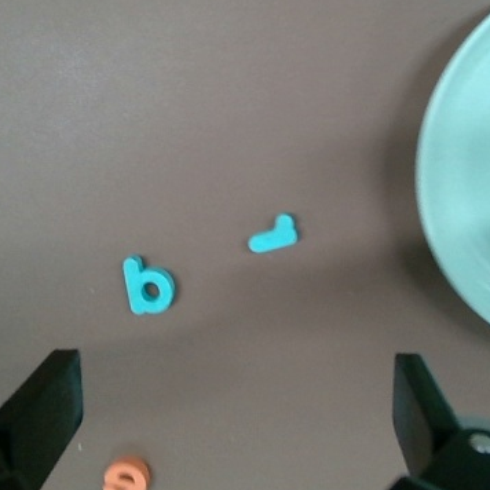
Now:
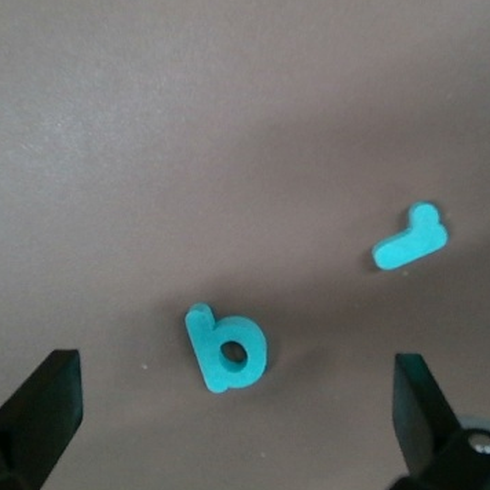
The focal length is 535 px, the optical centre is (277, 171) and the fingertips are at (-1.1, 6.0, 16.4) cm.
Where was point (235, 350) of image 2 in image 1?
[153, 288]
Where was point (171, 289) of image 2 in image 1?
[117, 242]
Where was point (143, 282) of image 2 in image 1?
[100, 236]
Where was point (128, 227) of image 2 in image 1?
[95, 198]
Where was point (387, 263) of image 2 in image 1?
[257, 248]
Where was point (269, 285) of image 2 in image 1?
[180, 250]
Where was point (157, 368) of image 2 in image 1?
[100, 293]
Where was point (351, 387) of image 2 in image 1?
[225, 324]
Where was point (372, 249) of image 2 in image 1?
[248, 237]
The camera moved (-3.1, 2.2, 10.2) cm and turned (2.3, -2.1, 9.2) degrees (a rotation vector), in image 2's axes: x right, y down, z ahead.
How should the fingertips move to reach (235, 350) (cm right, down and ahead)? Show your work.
Same point in image 1: (153, 288)
Lens distortion: small
With the camera's turn undone = (153, 288) rotated by (-2.3, 2.1, -9.2) degrees = (194, 327)
Disparity in x = 194 - 235 = -41 px
Pixels from centre = 194 - 277 = -83 px
Depth = (focal length × move right - pixels from centre × move ahead) / disparity = (535 × (-3.1) - (-83) × 10.2) / (-41) = (-1658.5 - (-846.6)) / (-41) = -811.9 / (-41) = 19.8 cm
Right of the camera = (x - centre x) × depth / focal length = (235 - 277) × 19.8 / 535 = -1.6 cm
Down from the camera = (y - centre y) × depth / focal length = (350 - 171) × 19.8 / 535 = 6.6 cm
From the fingertips = (right, down, depth) - fingertips = (-1.6, 6.6, 19.8) - (-1.1, 6.0, 16.4) = (-0.5, 0.6, 3.4) cm
Between the fingers? no
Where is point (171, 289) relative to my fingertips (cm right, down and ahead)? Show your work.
Same point in image 1: (117, 242)
Lens distortion: small
With the camera's turn undone = (117, 242) rotated by (-2.3, 2.1, -9.2) degrees = (152, 286)
Disparity in x = 152 - 171 = -19 px
Pixels from centre = 152 - 277 = -125 px
Depth = (focal length × move right - pixels from centre × move ahead) / disparity = (535 × (-3.1) - (-125) × 10.2) / (-19) = (-1658.5 - (-1275)) / (-19) = -383.5 / (-19) = 20.2 cm
Right of the camera = (x - centre x) × depth / focal length = (171 - 277) × 20.2 / 535 = -4.0 cm
Down from the camera = (y - centre y) × depth / focal length = (289 - 171) × 20.2 / 535 = 4.5 cm
From the fingertips = (right, down, depth) - fingertips = (-4.0, 4.5, 20.2) - (-1.1, 6.0, 16.4) = (-2.9, -1.5, 3.8) cm
Between the fingers? no
